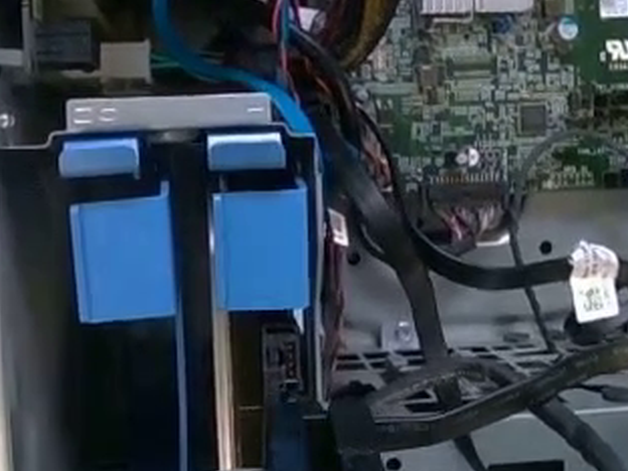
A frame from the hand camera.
Point (258, 41) or point (242, 151): which one is farther away from the camera?
=> point (258, 41)
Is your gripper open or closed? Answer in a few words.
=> No gripper is visible.
Compare the depth of point (596, 21) and point (220, 385). Which is farther?
=> point (596, 21)
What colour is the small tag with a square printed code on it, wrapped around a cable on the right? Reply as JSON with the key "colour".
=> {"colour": "white"}
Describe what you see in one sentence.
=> The inside of a computer case, with two blue plastic latches in a drive bay on the left, a green circuit board at the upper right, and black cables running across the metal chassis.
